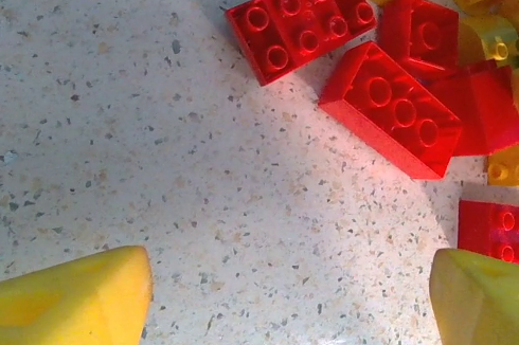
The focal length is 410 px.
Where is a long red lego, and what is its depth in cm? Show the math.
Pixel: (478, 93)
Edge pixels: (465, 67), (496, 150)
Size in pixels = √((496 - 465)² + (150 - 67)²) = 89 px
Actual size ≈ 4.1 cm
Distance = focal length · actual size / size in pixels = 410 · 4.1 / 89 = 18.9 cm
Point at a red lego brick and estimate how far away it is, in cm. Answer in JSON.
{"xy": [297, 23], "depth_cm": 16.5}
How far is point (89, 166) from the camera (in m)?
0.143
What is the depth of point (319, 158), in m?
0.184
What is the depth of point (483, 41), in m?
0.214
